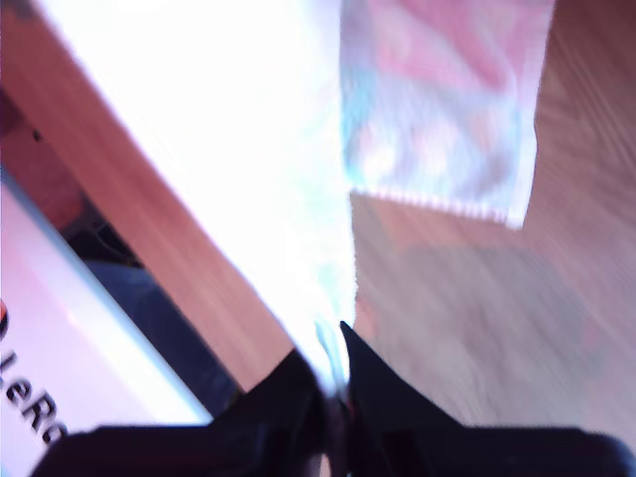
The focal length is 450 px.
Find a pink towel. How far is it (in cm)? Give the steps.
Pixel: (440, 75)
Endpoints: (343, 90), (533, 113)
Apparent size = sqrt((533 - 343)**2 + (113 - 90)**2) = 191 px
True size ~ 13.0 cm
Depth = focal length * true size / apparent size = 450 * 13.0 / 191 = 30.6 cm
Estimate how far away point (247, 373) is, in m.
0.29
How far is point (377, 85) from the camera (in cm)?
28.3
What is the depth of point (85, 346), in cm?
28.5
